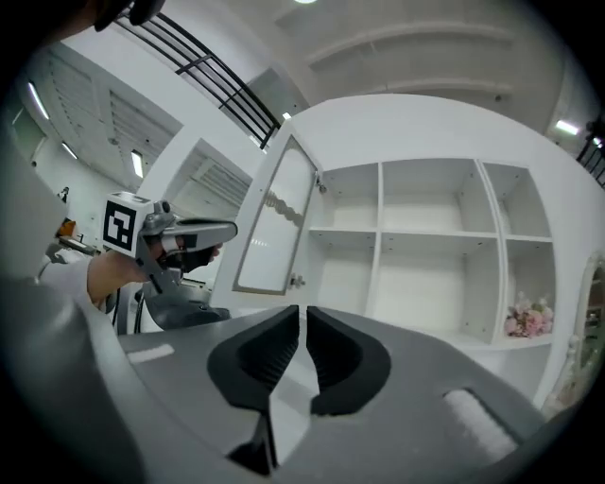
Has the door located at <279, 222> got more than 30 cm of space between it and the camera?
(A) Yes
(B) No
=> A
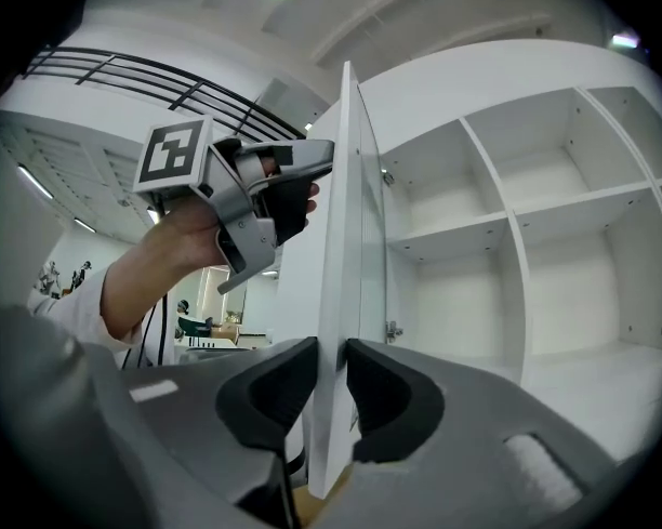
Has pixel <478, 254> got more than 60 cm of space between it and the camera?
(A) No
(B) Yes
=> A
